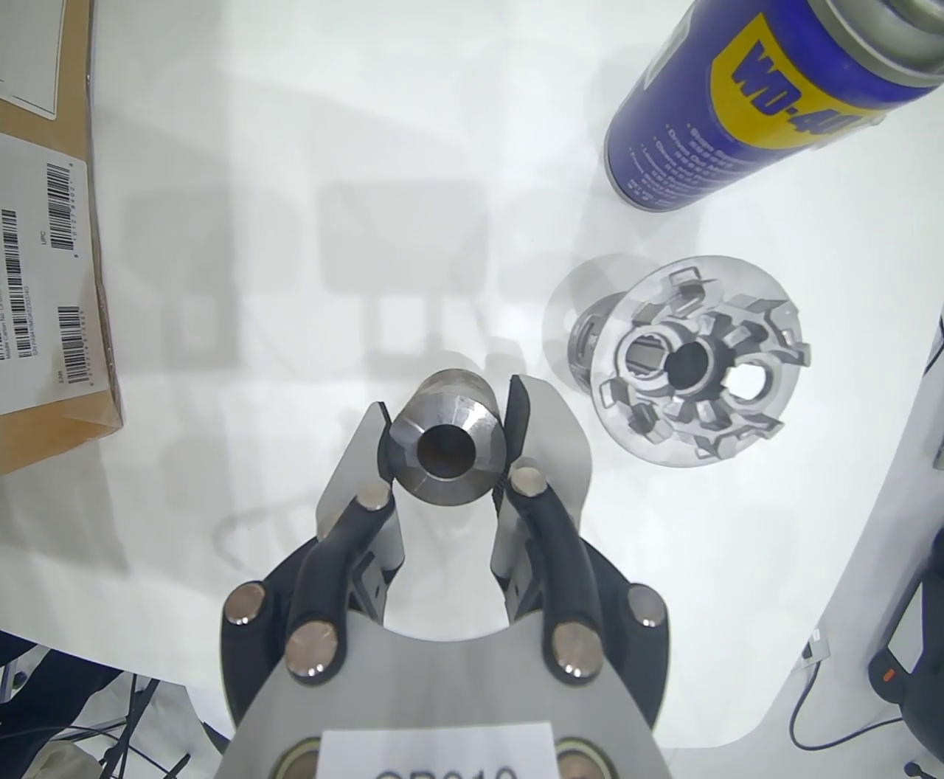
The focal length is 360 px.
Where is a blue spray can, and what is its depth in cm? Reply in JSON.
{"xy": [737, 97], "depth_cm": 6.7}
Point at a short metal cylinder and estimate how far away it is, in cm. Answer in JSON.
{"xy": [447, 453], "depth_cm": 10.3}
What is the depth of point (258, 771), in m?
0.049
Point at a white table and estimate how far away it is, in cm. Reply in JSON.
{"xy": [294, 184], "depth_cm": 14.0}
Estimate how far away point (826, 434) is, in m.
0.153
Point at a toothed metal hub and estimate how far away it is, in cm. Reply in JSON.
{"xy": [700, 368], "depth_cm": 10.1}
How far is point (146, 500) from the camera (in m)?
0.184
